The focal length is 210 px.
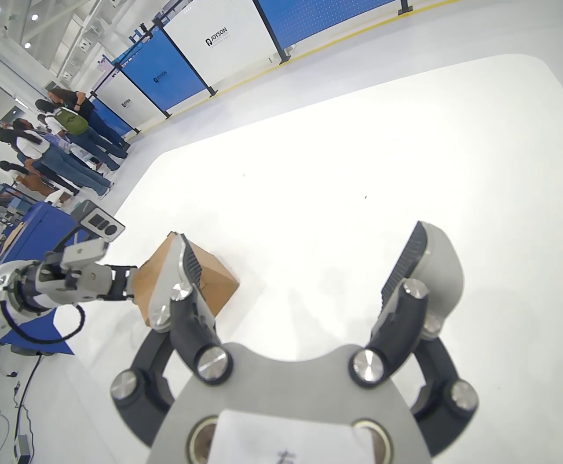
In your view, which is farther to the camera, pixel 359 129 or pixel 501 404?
pixel 359 129

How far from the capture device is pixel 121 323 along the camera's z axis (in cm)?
34.7

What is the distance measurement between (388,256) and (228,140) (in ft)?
1.609

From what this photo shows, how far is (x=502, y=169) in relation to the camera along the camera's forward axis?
0.206 meters

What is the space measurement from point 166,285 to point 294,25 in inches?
143.15

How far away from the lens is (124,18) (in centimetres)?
316.7

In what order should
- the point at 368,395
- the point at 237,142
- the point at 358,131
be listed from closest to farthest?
the point at 368,395 < the point at 358,131 < the point at 237,142

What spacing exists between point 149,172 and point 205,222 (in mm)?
502

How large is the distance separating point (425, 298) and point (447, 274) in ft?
0.047

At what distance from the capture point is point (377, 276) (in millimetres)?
210

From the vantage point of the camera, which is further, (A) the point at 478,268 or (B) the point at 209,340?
(A) the point at 478,268

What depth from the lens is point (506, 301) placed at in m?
0.155

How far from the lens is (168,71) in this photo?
3.579 meters

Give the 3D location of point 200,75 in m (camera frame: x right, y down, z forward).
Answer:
(-1.517, -2.562, 3.519)

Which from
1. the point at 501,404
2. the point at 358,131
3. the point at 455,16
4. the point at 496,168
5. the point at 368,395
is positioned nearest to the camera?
the point at 368,395

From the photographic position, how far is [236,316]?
25.7cm

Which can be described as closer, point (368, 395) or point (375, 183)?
point (368, 395)

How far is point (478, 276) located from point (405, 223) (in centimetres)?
7.7

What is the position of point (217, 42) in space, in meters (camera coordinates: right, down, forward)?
(-1.059, -2.732, 3.030)

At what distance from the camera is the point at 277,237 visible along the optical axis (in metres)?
0.296

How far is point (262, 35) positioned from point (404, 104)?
3.575m

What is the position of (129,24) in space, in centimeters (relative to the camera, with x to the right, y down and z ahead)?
(-275.0, -343.7, 323.0)

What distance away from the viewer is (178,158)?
2.152 ft
